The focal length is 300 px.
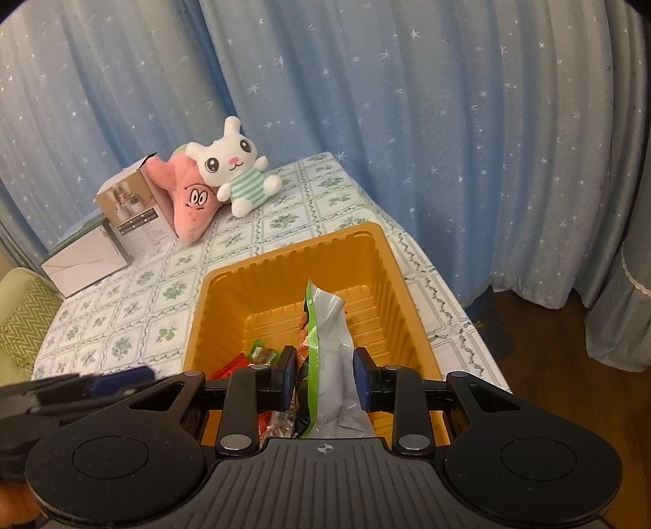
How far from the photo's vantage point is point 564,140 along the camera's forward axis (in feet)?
1.951

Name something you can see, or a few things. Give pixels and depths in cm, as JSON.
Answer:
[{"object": "snack packet", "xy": [329, 366], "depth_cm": 12.8}, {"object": "tray", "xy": [293, 260], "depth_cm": 33.8}]

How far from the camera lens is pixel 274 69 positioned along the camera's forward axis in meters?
0.556

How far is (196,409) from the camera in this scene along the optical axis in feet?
0.250

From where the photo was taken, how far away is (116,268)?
22.99 inches

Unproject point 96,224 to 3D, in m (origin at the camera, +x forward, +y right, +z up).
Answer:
(0.528, -0.503, 0.128)

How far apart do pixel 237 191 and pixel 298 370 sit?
1.592ft

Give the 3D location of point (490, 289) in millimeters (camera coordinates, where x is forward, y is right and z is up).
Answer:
(1138, 693, -33)

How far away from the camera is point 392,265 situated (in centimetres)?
27.3

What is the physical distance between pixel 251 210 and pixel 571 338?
1.196m

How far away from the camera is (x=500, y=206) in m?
0.856

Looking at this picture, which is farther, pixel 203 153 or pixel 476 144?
pixel 476 144

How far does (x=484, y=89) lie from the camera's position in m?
0.586

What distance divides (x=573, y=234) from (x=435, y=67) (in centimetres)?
68.3

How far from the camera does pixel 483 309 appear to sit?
1098mm

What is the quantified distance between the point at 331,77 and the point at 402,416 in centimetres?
76.7

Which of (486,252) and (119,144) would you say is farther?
(486,252)

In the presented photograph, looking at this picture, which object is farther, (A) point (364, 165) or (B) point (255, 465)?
(A) point (364, 165)
